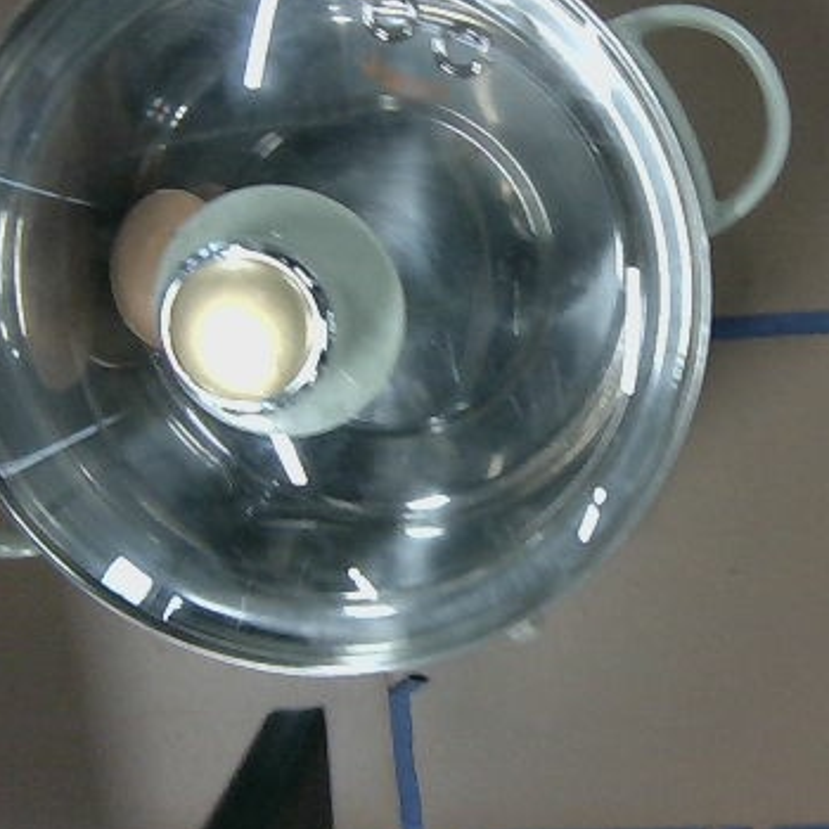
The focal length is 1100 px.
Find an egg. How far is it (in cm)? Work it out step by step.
Position in the image: (138, 252)
Endpoints: (124, 320), (170, 190)
Size in pixels = √((170 − 124)² + (320 − 190)²) = 138 px
Real size ≈ 4.9 cm
Distance from the camera = focal length × real size ÷ size in pixels = 1100 × 4.9 ÷ 138 = 39.1 cm
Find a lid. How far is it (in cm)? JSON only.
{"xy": [517, 188], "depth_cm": 39.1}
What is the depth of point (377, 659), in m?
0.355
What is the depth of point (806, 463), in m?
0.469
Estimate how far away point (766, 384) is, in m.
0.465
